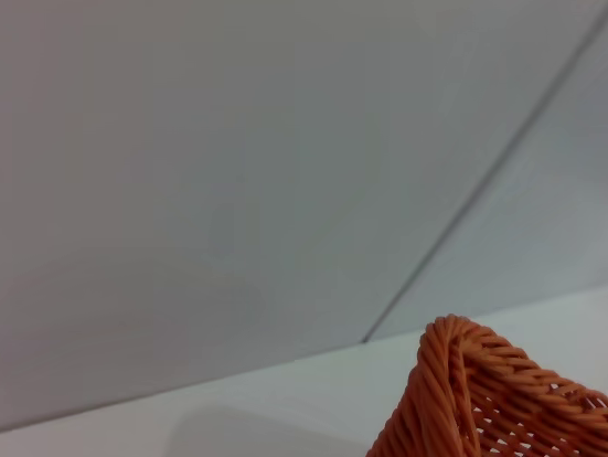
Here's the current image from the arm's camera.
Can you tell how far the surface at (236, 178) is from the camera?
9.8in.
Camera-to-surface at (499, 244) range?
17.1in.
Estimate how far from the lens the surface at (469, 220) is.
15.2in.
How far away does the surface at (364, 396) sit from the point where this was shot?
16.0in.
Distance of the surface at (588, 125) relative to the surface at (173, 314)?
9.6in.
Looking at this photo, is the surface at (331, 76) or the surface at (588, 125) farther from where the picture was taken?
The surface at (588, 125).
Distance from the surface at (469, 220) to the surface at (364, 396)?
4.8in.
